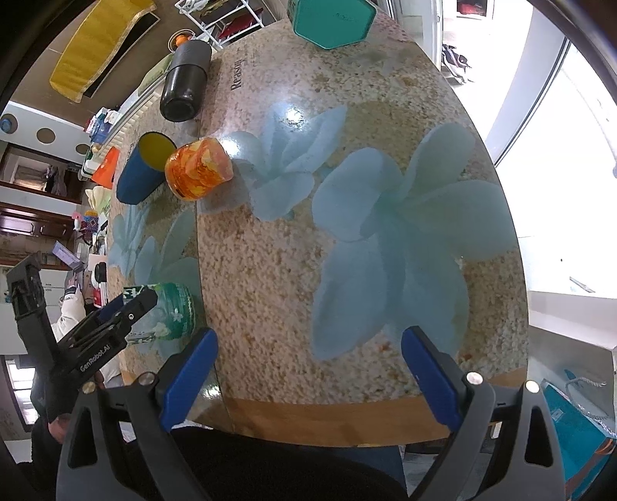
**Calculate the distance from the cup at (x=169, y=312) to the spot at pixel (x=367, y=121).
a. 27.7 cm
b. 9.0 cm
c. 15.8 cm**
a.

**I'm checking: the spot at pixel (x=343, y=124) further than 10 cm from the camera?
a. No
b. Yes**
b.

**10 cm: is the spot at pixel (x=396, y=315) farther than that from the camera?
a. Yes
b. No**
a.

**Find the distance between the cup at (x=169, y=312) and the camera.
a. 32.2 cm
b. 21.1 cm**
b.

**How far away from the viewer does the spot at pixel (x=438, y=323) sit?
a. 25.4 cm
b. 16.6 cm
c. 10.9 cm
d. 38.6 cm**
b.

